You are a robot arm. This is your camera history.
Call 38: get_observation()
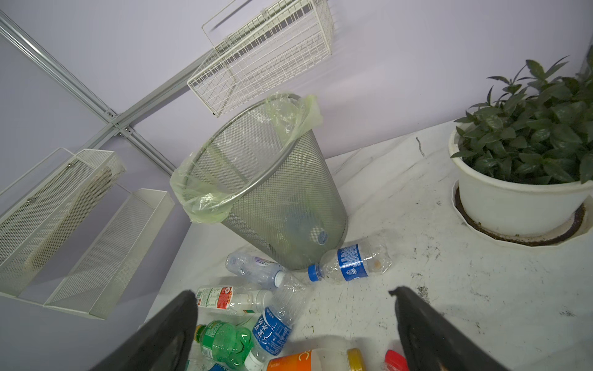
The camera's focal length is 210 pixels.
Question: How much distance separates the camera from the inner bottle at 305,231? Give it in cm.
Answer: The estimated depth of the inner bottle at 305,231 from the camera is 37.9 centimeters.

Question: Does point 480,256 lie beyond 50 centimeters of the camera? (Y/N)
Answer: N.

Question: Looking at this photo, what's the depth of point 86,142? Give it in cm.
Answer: The z-distance from the camera to point 86,142 is 63.4 centimeters.

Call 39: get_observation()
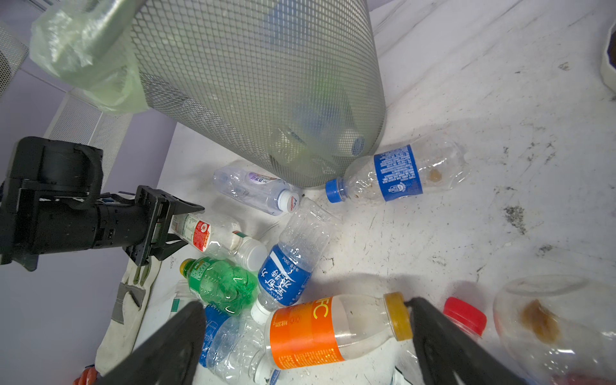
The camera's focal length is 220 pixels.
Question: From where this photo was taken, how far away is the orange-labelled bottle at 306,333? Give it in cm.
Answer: The orange-labelled bottle at 306,333 has a depth from the camera of 22.8 centimeters.

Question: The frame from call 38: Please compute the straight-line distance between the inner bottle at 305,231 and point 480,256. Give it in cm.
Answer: The segment joining the inner bottle at 305,231 and point 480,256 has a length of 28.9 centimeters.

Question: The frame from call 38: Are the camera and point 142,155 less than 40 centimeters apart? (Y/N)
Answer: N.

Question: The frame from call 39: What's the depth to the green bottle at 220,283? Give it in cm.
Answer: Looking through the camera, the green bottle at 220,283 is about 31.7 centimeters away.

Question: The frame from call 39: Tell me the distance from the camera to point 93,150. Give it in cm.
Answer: The camera sees point 93,150 at a depth of 26.0 centimeters.

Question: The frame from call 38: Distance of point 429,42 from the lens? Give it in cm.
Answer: Point 429,42 is at a depth of 44.4 centimeters.

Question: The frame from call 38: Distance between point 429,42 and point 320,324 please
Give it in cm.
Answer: Taking depth into account, point 429,42 and point 320,324 are 58.3 centimeters apart.

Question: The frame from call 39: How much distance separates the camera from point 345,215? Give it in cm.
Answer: The depth at point 345,215 is 31.1 centimeters.

